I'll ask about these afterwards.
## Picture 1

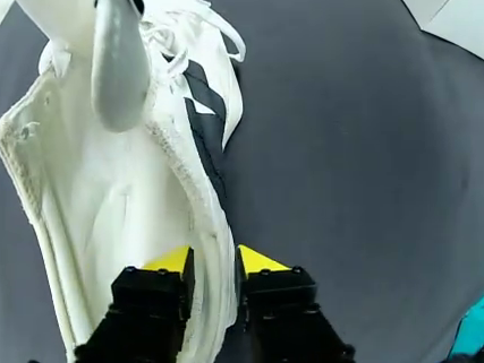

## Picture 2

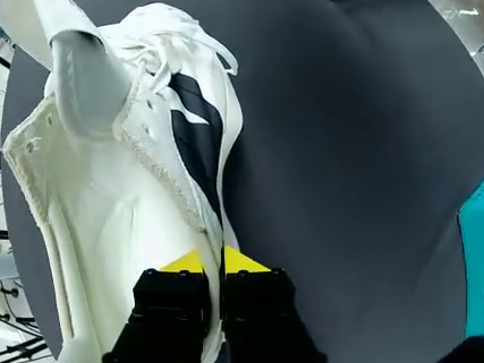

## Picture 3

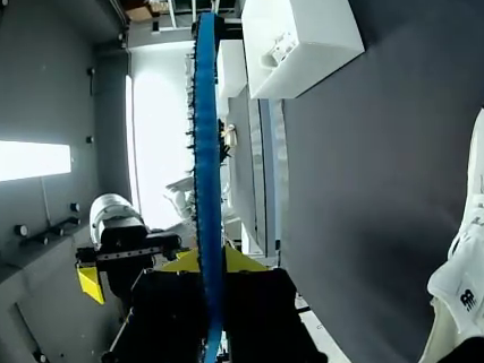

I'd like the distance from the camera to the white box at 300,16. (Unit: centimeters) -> About 31.3 cm.
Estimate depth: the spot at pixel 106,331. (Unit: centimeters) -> About 372.8 cm.
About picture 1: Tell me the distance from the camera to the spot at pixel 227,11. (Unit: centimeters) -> About 19.1 cm.
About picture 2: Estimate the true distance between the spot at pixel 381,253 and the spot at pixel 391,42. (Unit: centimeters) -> About 31.4 cm.
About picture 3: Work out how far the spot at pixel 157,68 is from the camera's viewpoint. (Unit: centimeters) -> About 427.9 cm.
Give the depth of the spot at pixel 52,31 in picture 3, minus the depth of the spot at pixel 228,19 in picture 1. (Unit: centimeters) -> 205.5 cm.
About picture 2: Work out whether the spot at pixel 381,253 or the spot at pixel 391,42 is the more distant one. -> The spot at pixel 391,42.
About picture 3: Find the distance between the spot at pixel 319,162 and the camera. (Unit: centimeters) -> About 61.1 cm.
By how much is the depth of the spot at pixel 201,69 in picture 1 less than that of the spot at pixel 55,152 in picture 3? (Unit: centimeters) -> 160.2 cm.
